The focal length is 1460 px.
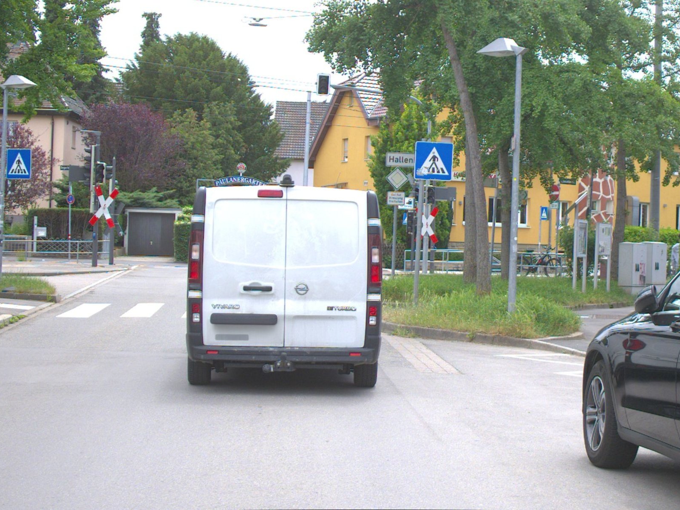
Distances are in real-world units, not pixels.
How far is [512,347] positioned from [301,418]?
8.25 m

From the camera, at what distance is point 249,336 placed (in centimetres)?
1324

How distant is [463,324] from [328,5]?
5.88 m

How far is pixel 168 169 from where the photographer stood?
78834 millimetres

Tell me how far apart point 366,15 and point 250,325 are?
1105 centimetres

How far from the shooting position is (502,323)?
20649mm

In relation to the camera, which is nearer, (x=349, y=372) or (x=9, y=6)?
(x=349, y=372)

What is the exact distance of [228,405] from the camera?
1274 centimetres

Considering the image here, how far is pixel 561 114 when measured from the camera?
29.4m

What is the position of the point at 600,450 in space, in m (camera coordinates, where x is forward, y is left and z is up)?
(9.81, -1.76, -1.31)

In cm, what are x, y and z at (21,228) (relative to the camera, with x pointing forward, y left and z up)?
(7334, 1598, 134)

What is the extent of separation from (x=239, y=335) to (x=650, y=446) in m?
5.25

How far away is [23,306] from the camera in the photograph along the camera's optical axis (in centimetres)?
2528

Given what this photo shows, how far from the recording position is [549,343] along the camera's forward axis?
1970 cm

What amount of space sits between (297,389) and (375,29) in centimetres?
1017

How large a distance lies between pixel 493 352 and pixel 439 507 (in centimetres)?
1096

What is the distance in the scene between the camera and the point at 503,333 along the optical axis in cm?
2034

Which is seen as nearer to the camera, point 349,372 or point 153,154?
point 349,372

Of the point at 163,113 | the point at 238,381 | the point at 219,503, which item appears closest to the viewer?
the point at 219,503

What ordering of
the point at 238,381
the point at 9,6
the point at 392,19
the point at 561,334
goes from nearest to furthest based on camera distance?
the point at 238,381 → the point at 561,334 → the point at 392,19 → the point at 9,6

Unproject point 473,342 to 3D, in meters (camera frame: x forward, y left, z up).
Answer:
(20.44, -1.87, -1.22)

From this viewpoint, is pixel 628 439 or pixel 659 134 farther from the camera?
pixel 659 134

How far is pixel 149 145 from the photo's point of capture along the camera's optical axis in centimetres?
7729
